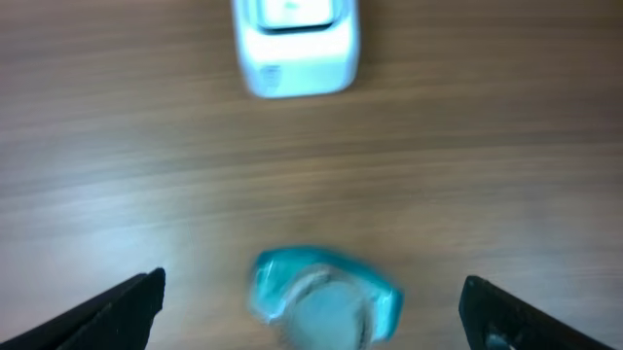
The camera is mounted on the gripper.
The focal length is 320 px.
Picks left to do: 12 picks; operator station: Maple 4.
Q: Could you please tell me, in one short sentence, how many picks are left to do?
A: There are 12 picks left to do.
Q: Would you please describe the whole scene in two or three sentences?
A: A brown surface with a wood-like grain fills the view, with a pale, rounded device-like object partly visible at the top. A blurry teal object with a round part at its front sits near the bottom edge. Two dark gripper fingers reach in from the lower left and lower right corners.
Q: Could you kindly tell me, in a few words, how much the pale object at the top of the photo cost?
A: I can't tell its price.
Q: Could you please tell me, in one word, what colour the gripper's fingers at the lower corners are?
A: Black
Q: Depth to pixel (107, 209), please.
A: 28.2 cm.
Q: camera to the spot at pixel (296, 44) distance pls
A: 25.2 cm.
